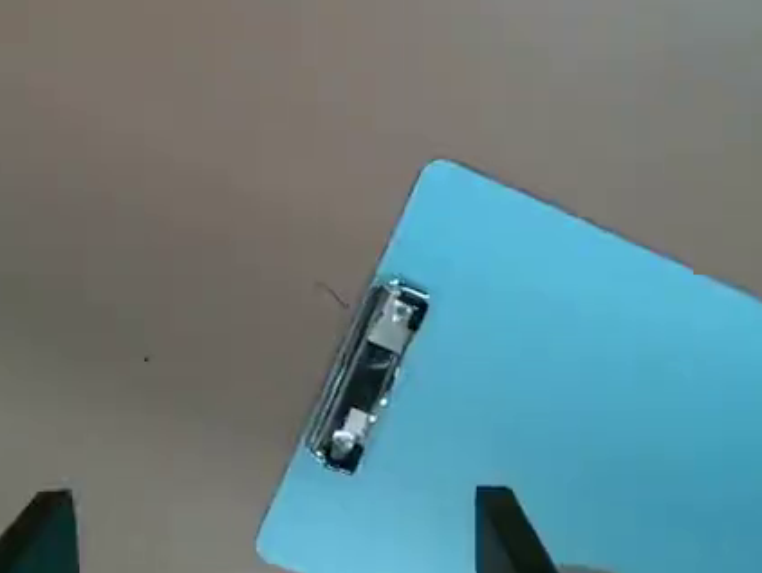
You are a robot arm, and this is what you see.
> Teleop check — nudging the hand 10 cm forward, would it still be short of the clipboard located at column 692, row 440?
yes
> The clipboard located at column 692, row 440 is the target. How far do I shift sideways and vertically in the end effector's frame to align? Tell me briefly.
Go 19.4 cm right and 6.3 cm down.
